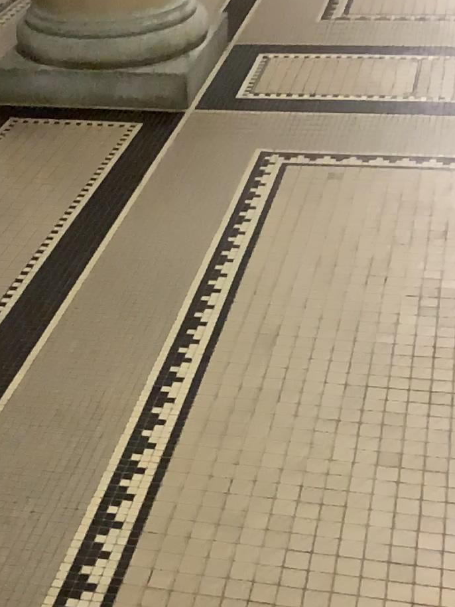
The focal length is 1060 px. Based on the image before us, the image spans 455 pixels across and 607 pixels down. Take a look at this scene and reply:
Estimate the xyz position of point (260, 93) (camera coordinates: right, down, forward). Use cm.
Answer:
(12, -75, 387)

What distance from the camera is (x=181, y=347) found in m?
2.44

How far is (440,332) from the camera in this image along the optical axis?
2.45 metres

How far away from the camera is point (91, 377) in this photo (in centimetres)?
234

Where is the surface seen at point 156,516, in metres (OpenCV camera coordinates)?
(-0.13, 0.39, 1.93)

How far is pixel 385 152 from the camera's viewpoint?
11.1ft

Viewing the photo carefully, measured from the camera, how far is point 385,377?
230cm

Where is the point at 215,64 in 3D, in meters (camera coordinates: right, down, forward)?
(-0.05, -0.91, 4.16)

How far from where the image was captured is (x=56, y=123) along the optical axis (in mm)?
3772

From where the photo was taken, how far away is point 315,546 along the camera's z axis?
1848 mm

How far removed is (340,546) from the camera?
72.6 inches

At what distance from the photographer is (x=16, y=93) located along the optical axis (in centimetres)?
384
